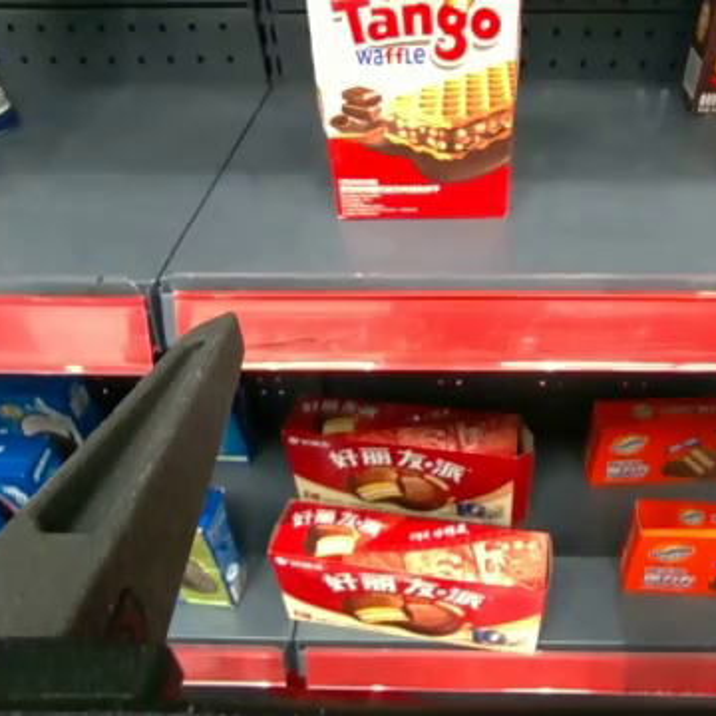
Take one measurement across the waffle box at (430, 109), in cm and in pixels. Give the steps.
True size ≈ 9.8 cm
Edge pixels: (321, 109), (516, 109)
Size in pixels = 516 - 321 = 195 px
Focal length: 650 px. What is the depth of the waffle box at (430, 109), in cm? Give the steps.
Depth = focal length × true size / size in pixels = 650 × 9.8 / 195 = 32.7 cm
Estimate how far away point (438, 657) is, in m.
0.592
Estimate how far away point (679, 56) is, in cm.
50.3
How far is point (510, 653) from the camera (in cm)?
58.5
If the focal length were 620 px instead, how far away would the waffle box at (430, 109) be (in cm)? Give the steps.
Depth = focal length × true size / size in pixels = 620 × 9.8 / 195 = 31.2 cm
